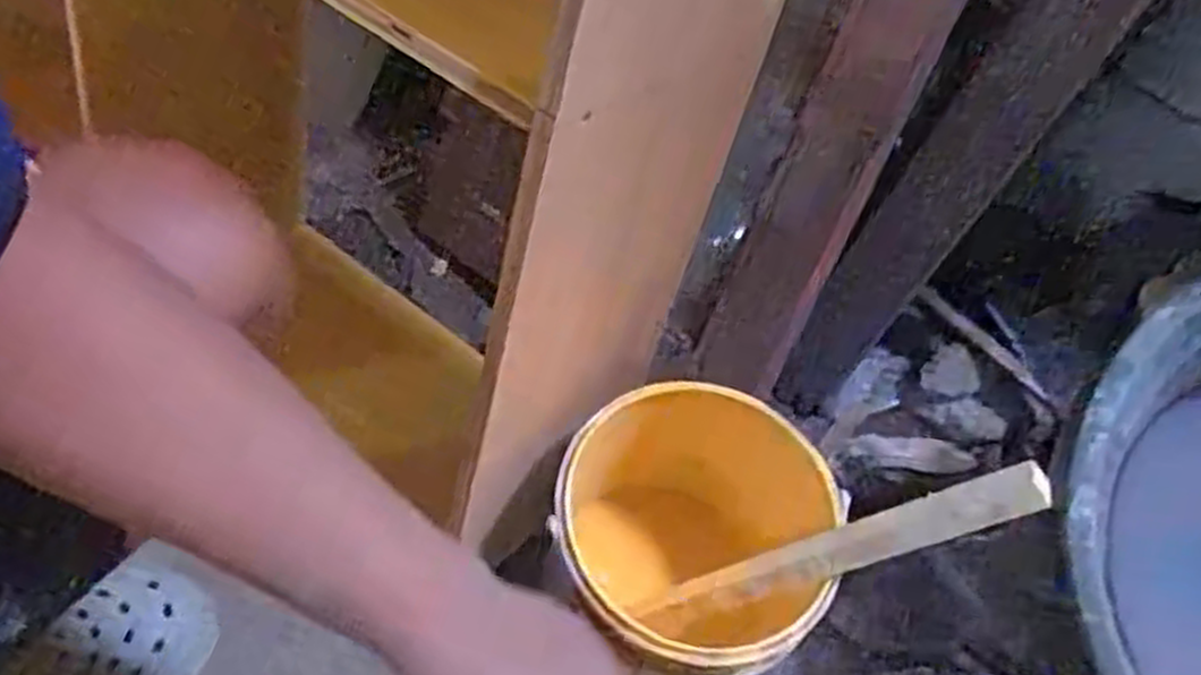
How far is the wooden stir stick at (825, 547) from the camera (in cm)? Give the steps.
Edges: (636, 611), (1049, 480)
Physical size ≈ 26.1 cm
Size in the image = √((1049 - 636)² + (611 - 480)²) = 433 px
Focal length ≈ 910 px
Depth = focal length × physical size / size in the image = 910 × 26.1 / 433 = 54.9 cm
